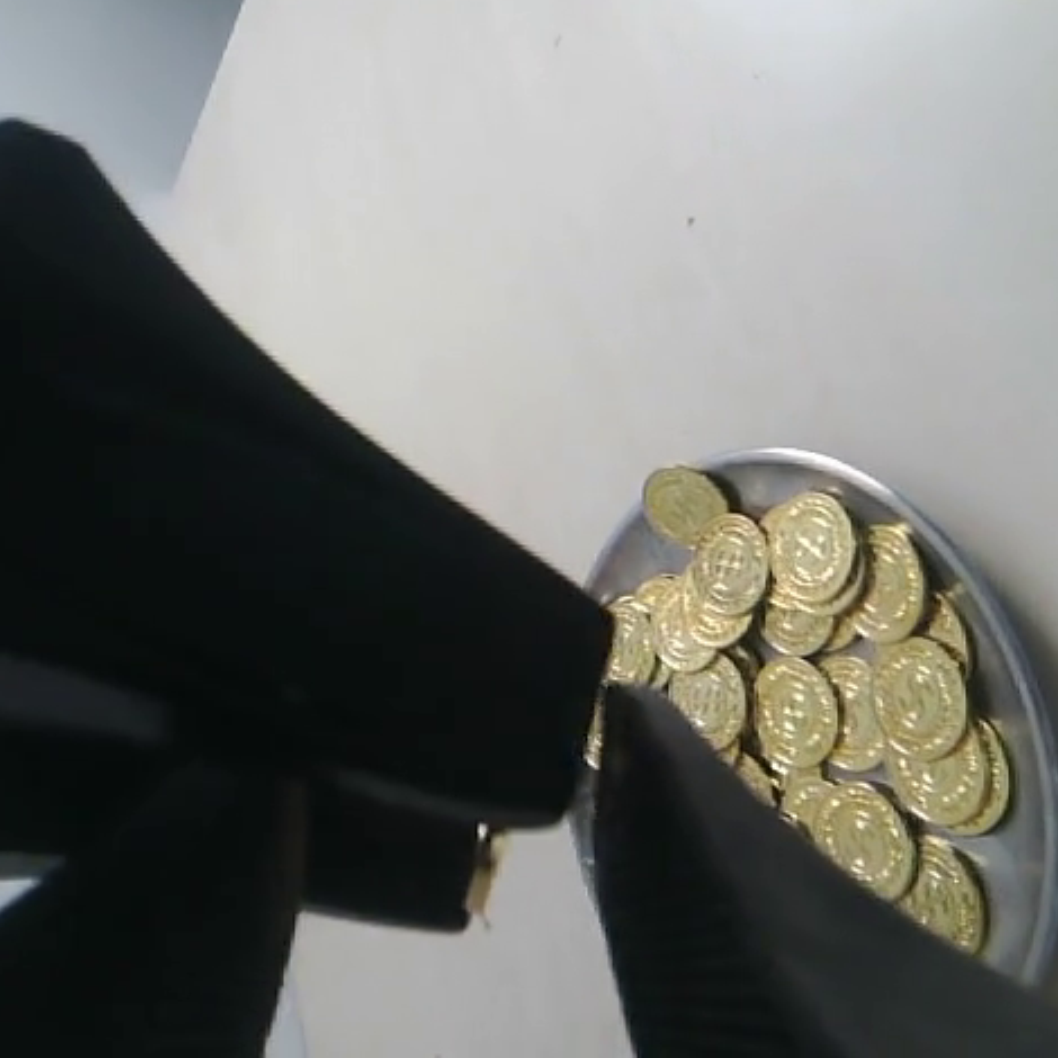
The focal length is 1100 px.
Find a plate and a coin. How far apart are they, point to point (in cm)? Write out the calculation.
Plate: pixel (1023, 856), depth ~ 29.2 cm
Coin: pixel (921, 707), depth ~ 31.9 cm
Offset across the image ~ 3.6 cm
Depth offset = 31.9 - 29.2 = 2.7 cm
Total distance = sqrt(offset across the image**2 + depth offset**2) = sqrt(3.6**2 + 2.7**2) = 4.5 cm
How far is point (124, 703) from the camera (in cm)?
9.2
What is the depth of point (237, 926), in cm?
8.9
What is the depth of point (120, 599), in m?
0.089
